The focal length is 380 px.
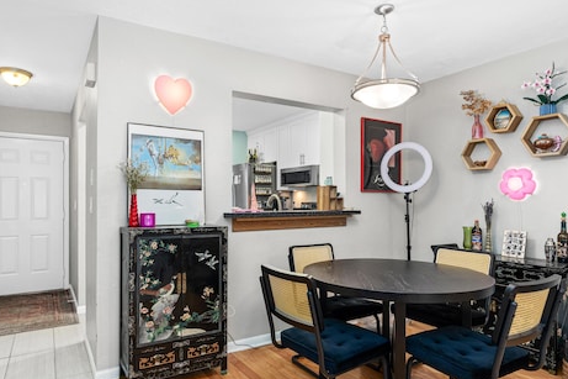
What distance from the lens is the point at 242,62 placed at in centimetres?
323

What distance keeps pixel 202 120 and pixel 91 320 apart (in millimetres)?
1751

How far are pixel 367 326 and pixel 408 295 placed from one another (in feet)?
6.58

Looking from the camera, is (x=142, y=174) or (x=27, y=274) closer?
(x=142, y=174)

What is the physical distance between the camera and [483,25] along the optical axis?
2.96 meters

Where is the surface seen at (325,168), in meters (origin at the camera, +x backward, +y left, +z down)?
(-4.82, -0.51, -0.25)

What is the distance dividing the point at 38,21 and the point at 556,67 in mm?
3960

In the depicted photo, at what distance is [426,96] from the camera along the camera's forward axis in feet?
13.8

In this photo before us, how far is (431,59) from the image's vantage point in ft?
11.8

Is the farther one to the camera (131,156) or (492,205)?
(492,205)

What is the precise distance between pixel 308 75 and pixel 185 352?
8.51 feet

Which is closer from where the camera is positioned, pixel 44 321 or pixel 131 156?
pixel 131 156

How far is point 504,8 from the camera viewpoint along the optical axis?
2708 millimetres

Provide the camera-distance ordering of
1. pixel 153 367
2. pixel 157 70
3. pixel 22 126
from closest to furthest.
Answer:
pixel 153 367, pixel 157 70, pixel 22 126

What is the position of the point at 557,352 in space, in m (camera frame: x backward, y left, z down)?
(-2.81, -1.99, 1.19)

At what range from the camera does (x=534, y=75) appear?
3366 millimetres

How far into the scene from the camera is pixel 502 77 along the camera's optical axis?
3.58 meters

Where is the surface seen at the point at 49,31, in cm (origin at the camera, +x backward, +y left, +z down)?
(-281, 175, -117)

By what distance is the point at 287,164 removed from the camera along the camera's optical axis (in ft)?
18.5

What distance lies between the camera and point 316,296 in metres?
1.83

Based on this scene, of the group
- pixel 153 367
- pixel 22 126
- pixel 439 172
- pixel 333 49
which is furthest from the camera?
pixel 22 126

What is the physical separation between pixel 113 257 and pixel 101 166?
64 cm

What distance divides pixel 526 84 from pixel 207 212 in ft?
9.27
